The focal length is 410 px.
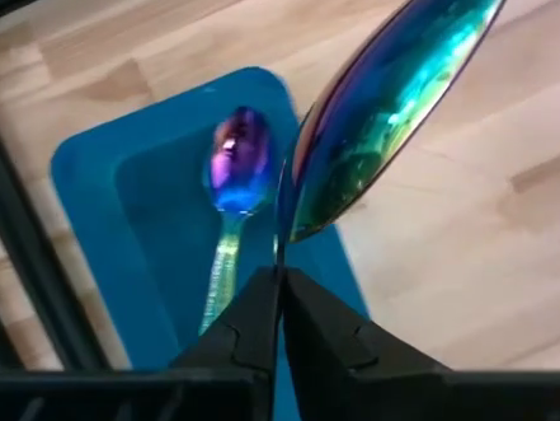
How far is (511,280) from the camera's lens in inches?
11.66

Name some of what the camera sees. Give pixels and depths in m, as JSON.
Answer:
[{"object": "bowl", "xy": [390, 94], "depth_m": 0.089}, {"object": "teal tray", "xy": [107, 182], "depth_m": 0.257}]

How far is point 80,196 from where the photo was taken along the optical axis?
257 mm

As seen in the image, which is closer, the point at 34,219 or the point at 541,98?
the point at 34,219

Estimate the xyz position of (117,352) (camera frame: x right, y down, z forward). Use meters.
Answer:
(-0.110, 0.096, 0.267)

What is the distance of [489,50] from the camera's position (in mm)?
282

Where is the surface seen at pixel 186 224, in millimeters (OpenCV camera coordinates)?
(-62, 9, 267)

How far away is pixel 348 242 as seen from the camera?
28.1 cm

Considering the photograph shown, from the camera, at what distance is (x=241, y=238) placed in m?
0.271

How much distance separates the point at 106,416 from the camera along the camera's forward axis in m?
0.034

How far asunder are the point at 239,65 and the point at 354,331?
0.745 ft

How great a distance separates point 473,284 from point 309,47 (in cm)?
19.4

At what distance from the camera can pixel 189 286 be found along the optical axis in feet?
0.887

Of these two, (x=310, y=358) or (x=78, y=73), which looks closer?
(x=310, y=358)

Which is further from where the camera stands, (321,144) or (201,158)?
(201,158)

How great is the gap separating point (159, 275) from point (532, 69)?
11.11 inches

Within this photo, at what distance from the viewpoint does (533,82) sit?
0.287 meters

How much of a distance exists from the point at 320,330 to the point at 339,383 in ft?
0.034
